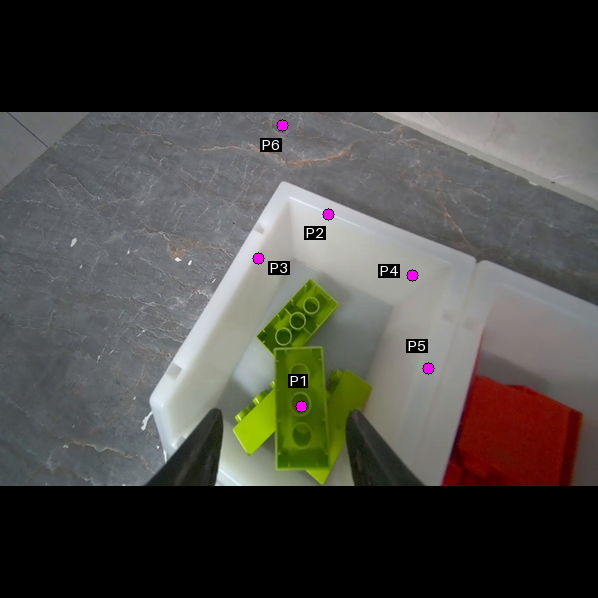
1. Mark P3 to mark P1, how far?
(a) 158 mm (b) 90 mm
b
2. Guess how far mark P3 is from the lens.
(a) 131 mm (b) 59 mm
a
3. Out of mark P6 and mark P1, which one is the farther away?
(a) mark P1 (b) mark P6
b
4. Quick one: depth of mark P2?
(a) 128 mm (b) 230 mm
a
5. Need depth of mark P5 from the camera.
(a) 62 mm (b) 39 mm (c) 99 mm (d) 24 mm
c
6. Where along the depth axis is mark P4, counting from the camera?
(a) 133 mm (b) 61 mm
a
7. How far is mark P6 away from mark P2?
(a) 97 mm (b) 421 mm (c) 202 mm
c
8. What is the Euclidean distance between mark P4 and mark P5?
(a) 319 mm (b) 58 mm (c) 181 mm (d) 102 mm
b
